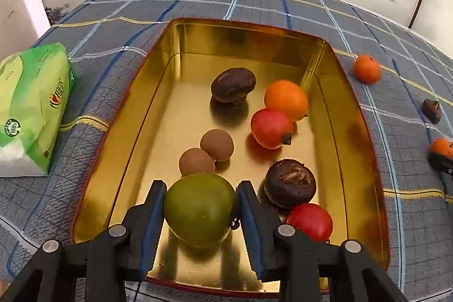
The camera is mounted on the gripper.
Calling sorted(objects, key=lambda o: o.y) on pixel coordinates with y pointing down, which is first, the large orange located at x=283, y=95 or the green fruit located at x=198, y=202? the large orange
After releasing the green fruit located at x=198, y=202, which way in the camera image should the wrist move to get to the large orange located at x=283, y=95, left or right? right
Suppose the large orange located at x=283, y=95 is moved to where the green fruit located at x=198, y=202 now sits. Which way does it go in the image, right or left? left
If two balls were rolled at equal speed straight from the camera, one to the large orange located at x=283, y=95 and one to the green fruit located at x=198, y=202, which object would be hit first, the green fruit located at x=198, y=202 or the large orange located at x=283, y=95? the green fruit
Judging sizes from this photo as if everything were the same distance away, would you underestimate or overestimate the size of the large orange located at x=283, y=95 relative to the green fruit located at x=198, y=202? underestimate
